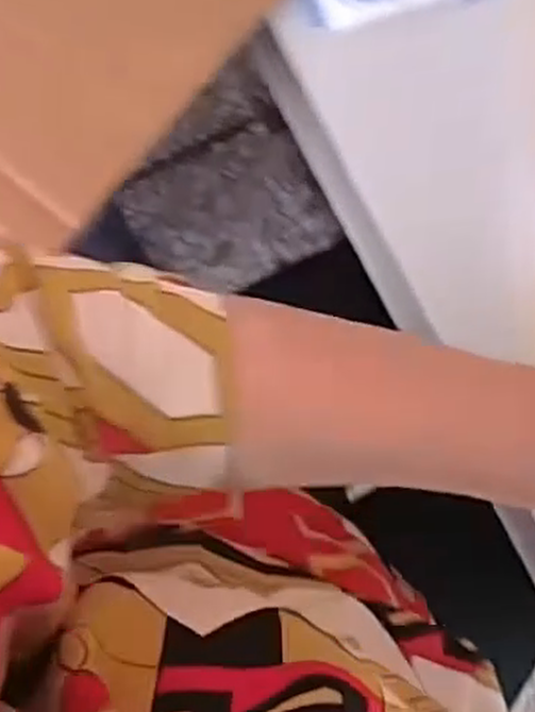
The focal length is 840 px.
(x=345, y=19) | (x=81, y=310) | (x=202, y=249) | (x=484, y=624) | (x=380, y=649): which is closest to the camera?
(x=81, y=310)

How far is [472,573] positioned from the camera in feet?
2.115

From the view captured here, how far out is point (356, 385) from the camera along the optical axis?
0.239 m

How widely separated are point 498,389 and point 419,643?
15.1 cm

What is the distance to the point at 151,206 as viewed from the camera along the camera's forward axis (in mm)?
1084

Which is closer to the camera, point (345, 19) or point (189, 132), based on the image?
point (345, 19)

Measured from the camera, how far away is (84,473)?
22.3 centimetres

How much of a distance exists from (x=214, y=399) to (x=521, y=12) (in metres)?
0.299

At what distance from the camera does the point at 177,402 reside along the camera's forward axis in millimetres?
228

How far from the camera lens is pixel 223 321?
0.770 ft

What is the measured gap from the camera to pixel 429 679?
1.082ft

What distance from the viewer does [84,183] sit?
39.3cm

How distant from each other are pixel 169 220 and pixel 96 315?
871 millimetres

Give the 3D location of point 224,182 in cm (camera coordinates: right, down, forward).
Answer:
(-5.6, -21.9, 108.4)

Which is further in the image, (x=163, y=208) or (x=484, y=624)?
(x=163, y=208)

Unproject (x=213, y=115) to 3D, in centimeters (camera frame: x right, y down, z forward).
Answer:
(-7.0, -30.2, 108.0)

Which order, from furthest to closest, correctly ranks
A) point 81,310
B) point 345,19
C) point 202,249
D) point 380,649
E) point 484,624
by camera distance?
1. point 202,249
2. point 484,624
3. point 345,19
4. point 380,649
5. point 81,310

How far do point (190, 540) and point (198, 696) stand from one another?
0.154 m

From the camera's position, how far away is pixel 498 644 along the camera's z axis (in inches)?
24.75

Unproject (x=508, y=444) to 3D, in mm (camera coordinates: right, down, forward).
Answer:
(65, 24, 232)

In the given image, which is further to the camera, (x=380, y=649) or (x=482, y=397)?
(x=380, y=649)

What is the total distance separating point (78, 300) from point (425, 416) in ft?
0.333

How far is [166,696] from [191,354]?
0.090m
